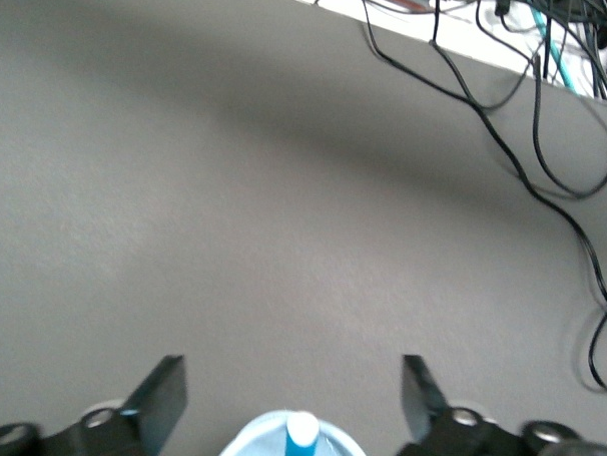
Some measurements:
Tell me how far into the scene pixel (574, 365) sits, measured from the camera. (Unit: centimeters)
31.7

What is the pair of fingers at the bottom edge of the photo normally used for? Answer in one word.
Gripping

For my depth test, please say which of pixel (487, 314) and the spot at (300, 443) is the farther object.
pixel (487, 314)

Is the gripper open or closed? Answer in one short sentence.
The gripper is open.

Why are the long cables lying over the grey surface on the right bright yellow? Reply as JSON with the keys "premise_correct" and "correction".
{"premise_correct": false, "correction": "The long cables over the grey surface are black, not yellow."}

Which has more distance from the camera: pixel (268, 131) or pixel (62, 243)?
pixel (268, 131)

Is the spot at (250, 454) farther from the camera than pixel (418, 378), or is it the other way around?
spot at (250, 454)

